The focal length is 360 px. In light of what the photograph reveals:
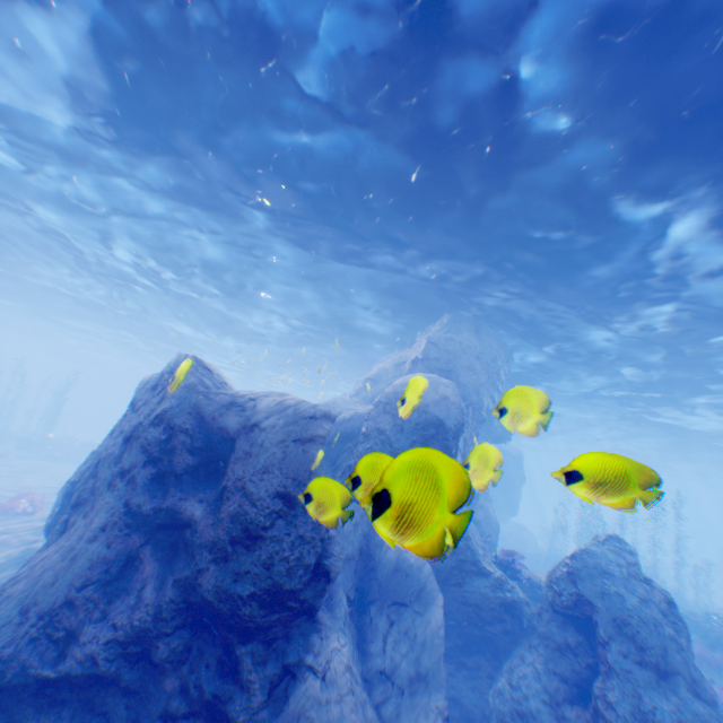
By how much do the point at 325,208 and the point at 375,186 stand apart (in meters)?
2.00

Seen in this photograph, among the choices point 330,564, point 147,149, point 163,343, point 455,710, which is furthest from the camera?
point 163,343

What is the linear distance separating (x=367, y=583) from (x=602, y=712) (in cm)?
477

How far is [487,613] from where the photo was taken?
30.8 ft

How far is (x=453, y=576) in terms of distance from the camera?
972 cm

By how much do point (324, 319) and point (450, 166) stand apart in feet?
41.6

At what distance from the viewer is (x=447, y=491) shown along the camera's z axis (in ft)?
5.98

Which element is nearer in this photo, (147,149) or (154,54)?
(154,54)

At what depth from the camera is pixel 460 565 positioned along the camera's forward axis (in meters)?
9.77

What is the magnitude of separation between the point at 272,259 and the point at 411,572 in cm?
1234

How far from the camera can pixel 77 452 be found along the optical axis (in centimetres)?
3356

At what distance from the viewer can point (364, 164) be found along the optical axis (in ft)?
30.4

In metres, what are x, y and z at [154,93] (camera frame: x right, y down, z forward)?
(-4.91, -6.36, 8.57)

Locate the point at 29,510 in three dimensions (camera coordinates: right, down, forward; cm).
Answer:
(-1480, 663, 1614)

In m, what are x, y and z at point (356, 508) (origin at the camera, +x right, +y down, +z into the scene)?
(-0.13, 3.74, 9.17)

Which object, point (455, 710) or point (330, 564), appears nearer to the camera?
point (330, 564)

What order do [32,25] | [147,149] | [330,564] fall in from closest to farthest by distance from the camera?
[330,564] < [32,25] < [147,149]

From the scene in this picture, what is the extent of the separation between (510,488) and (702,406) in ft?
50.9

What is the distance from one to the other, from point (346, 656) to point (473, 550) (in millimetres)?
5261

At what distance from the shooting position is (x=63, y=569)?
5773 millimetres

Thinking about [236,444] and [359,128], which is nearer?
[236,444]

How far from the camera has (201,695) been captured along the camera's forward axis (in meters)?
5.21

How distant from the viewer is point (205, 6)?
259 inches
